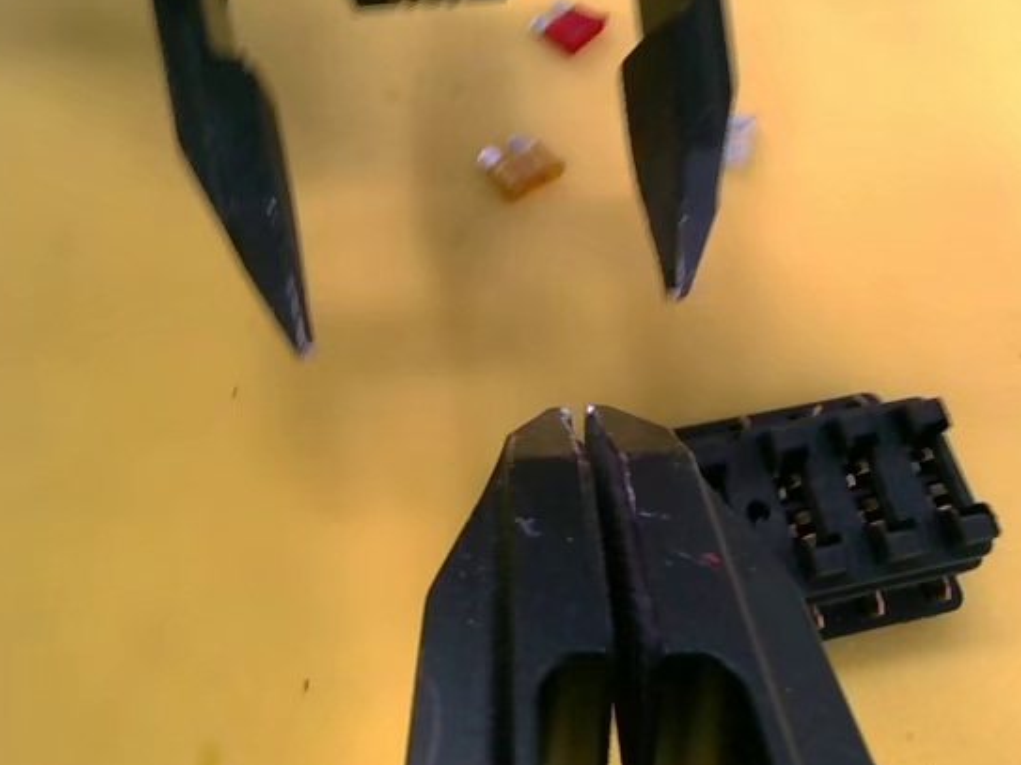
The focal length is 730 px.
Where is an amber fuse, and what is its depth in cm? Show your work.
Position in the image: (519, 164)
Endpoints: (489, 179), (547, 148)
Size in pixels = sqrt((547 - 489)^2 + (179 - 148)^2) = 66 px
True size ≈ 1.9 cm
Depth = focal length * true size / size in pixels = 730 * 1.9 / 66 = 21.0 cm
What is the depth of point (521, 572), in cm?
6.4
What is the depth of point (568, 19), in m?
0.225
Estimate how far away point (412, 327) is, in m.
0.185
